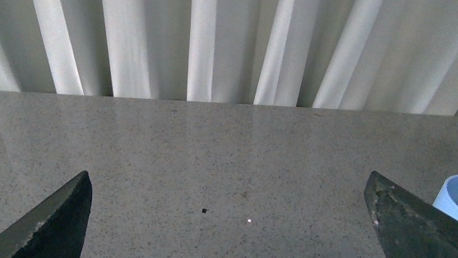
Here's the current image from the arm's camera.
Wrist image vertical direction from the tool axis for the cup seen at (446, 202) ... Down.
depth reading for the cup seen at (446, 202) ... 0.317 m.
